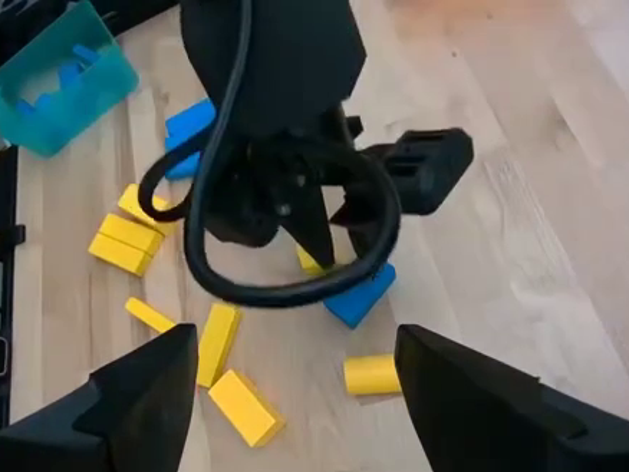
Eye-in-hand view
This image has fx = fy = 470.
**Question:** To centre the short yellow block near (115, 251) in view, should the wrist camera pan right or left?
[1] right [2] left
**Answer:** 2

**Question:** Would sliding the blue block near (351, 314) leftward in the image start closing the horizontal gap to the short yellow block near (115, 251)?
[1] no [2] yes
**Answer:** 2

